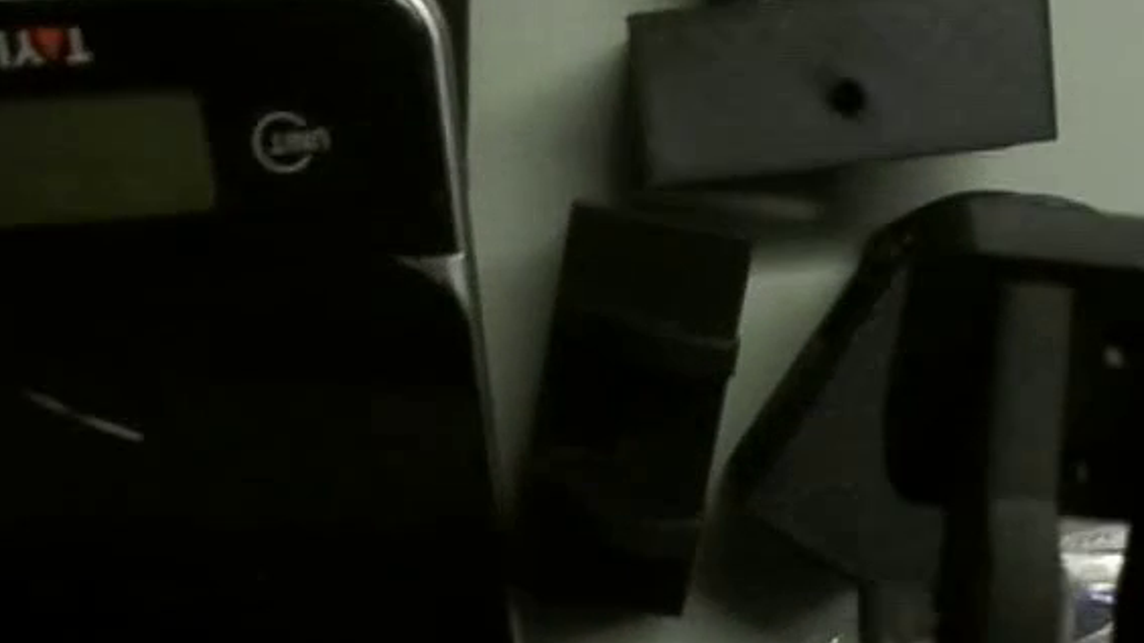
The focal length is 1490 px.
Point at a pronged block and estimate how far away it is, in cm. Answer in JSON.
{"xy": [848, 72], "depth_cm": 26.5}
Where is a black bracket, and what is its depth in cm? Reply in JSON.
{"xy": [1116, 252], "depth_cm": 13.5}
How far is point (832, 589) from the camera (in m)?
0.320
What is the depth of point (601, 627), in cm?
32.0
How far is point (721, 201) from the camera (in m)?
0.300
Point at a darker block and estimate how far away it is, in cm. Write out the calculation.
Location: (637, 406)
Opposite edges: (537, 396), (718, 431)
Span in pixels = √((718 - 537)² + (431 - 396)²) = 184 px
Actual span ≈ 3.5 cm
Distance from the camera = focal length · actual span / span in pixels = 1490 · 3.5 / 184 = 28.3 cm
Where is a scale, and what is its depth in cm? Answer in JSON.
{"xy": [13, 112], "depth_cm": 25.4}
